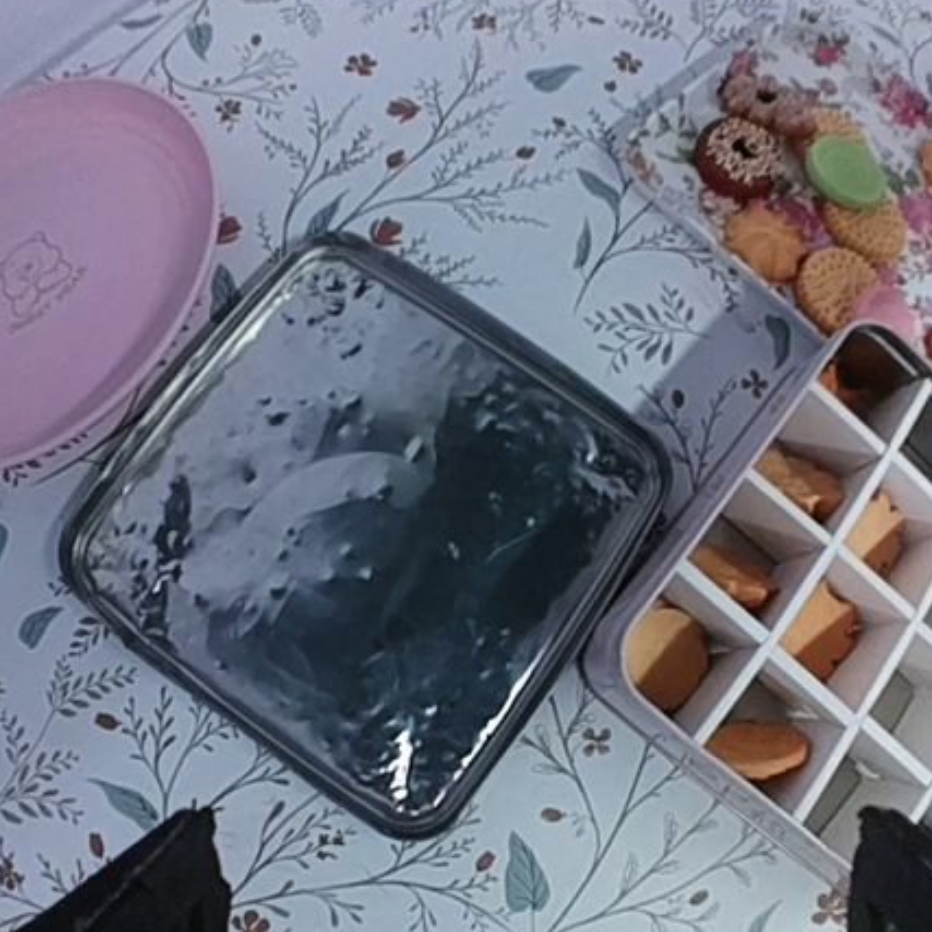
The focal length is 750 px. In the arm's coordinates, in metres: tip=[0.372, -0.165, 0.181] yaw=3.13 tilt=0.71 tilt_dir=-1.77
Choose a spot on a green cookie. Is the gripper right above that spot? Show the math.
Green cookie: at (843, 169)
Going straight down, the gripper lands at: (461, 743)
Offset right in the image ≈ 0.186 m
Offset up in the image ≈ 0.270 m
Image right, in the arm's axes = (cos(yaw), sin(yaw)) = (cos(3.13), sin(3.13)) = (-1.000, 0.012)
Image up, in the arm's axes = (-sin(yaw), cos(yaw)) = (-0.012, -1.000)
Move = offset right × image right + offset up × image up = 0.186 × (-1.000, 0.012) + 0.270 × (-0.012, -1.000) = (-0.189, -0.268) m
Target = tip + move = (0.372, -0.165) + (-0.189, -0.268) = (0.183, -0.433) m
Length of the move = √((-0.189)² + (-0.268)²) = 0.328 m
Lined up (within 0.02 m)? 0.328 ≥ 0.02, so no
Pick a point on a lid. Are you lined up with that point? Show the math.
Lid: at (363, 522)
Going straight down, the gripper lands at: (461, 743)
Offset right in the image ≈ -0.038 m
Offset up in the image ≈ 0.082 m
Image right, in the arm's axes = (cos(yaw), sin(yaw)) = (cos(3.13), sin(3.13)) = (-1.000, 0.012)
Image up, in the arm's axes = (-sin(yaw), cos(yaw)) = (-0.012, -1.000)
Move = offset right × image right + offset up × image up = -0.038 × (-1.000, 0.012) + 0.082 × (-0.012, -1.000) = (0.037, -0.082) m
Target = tip + move = (0.372, -0.165) + (0.037, -0.082) = (0.409, -0.247) m
Length of the move = √(0.037² + (-0.082)²) = 0.090 m
Lined up (within 0.02 m)? 0.090 ≥ 0.02, so no
